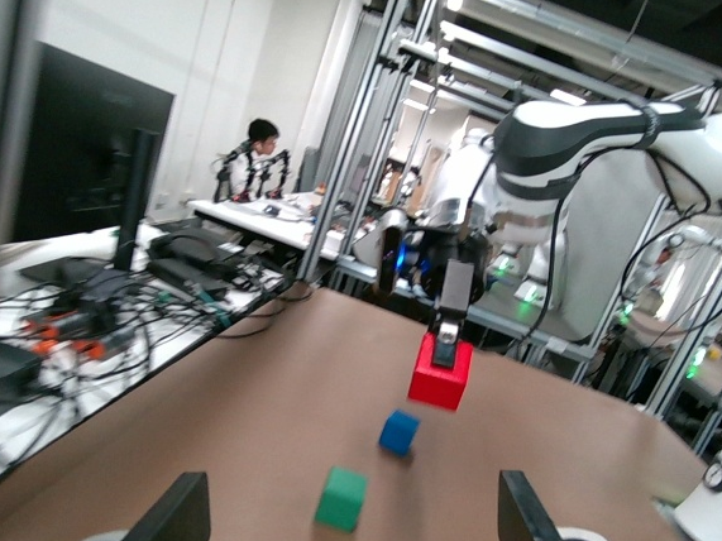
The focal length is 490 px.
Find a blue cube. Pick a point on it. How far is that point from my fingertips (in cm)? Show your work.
Where the fingertips would meet: pixel (354, 481), depth ~ 16.4 cm
Blue cube: pixel (398, 431), depth ~ 80.3 cm
Ahead = object depth - fingertip depth = 80.3 - 16.4 = 63.9 cm
Right of the fingertips ~ 3.2 cm
Down from the fingertips ~ 16.0 cm
Distance = sqrt(ahead**2 + right**2 + down**2) = sqrt(63.9**2 + 3.2**2 + 16.0**2) = 66.0 cm
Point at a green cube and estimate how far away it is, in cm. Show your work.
Location: (340, 497)
Edge pixels: (333, 527), (351, 472)
Size in pixels = sqrt((351 - 333)**2 + (527 - 472)**2) = 58 px
Actual size ~ 6.7 cm
Distance = focal length * actual size / size in pixels = 490 * 6.7 / 58 = 56.6 cm
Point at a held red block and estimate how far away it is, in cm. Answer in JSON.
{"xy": [441, 376], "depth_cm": 55.7}
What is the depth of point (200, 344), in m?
0.91
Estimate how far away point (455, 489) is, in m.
0.76
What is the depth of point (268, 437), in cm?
71.8
